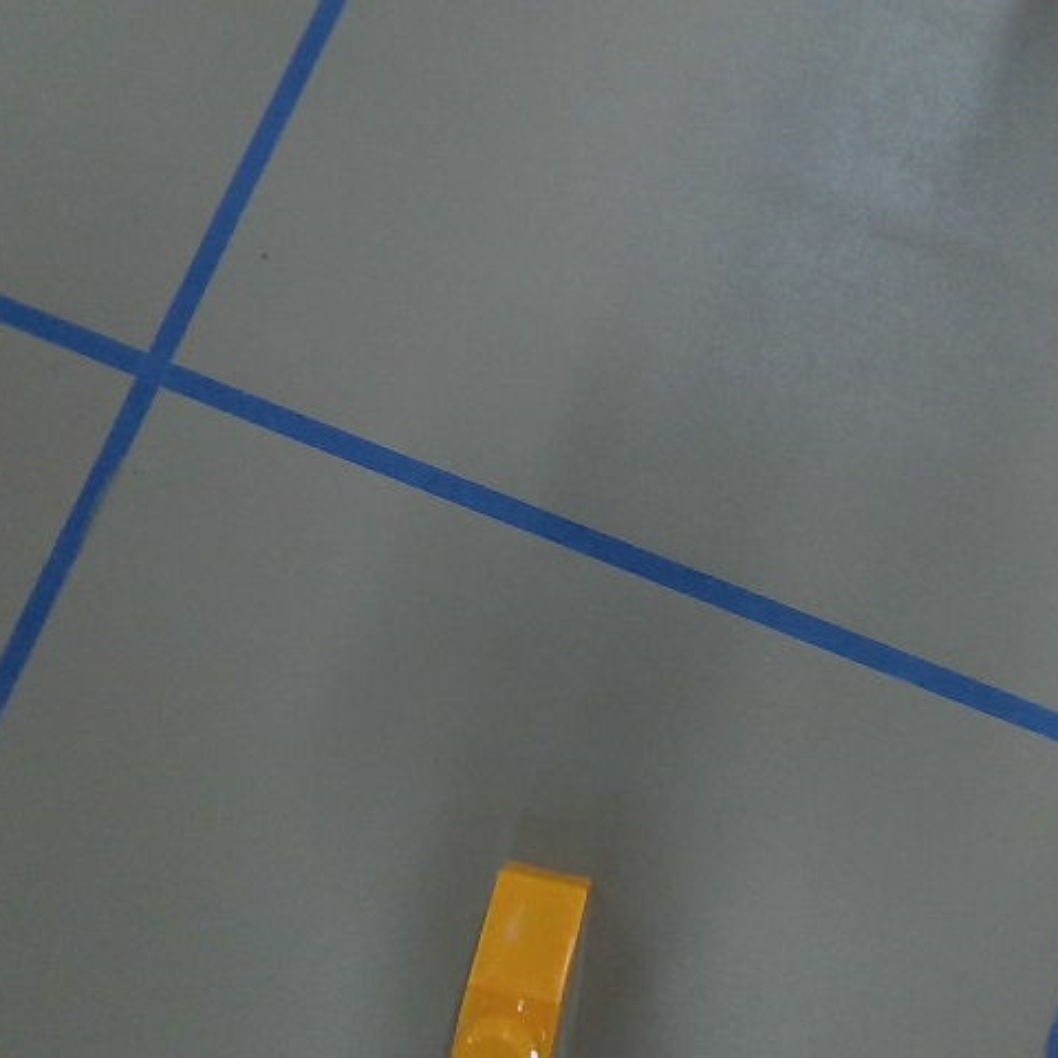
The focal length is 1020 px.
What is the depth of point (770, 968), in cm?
36.0
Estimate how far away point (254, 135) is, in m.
0.401
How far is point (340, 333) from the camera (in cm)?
39.1
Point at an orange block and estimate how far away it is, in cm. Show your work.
Pixel: (510, 1019)
Edges: (474, 957), (566, 978)
Span in the image = sqrt((566 - 474)^2 + (978 - 957)^2) = 94 px
True span ≈ 3.1 cm
Distance from the camera = focal length * true span / span in the image = 1020 * 3.1 / 94 = 33.6 cm
